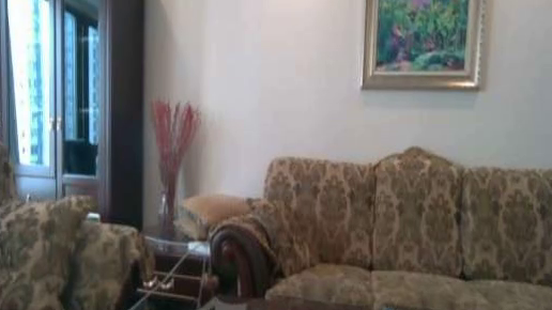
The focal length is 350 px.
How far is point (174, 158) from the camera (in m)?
2.72
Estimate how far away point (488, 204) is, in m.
2.08
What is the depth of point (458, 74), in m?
2.40
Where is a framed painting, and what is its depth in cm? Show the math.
Location: (424, 6)
Opposite edges: (366, 23), (483, 25)
Size in pixels = √((483 − 366)² + (25 − 23)²) = 117 px
Actual size ≈ 78.1 cm
Distance = focal length × actual size ÷ size in pixels = 350 × 78.1 ÷ 117 = 233.6 cm
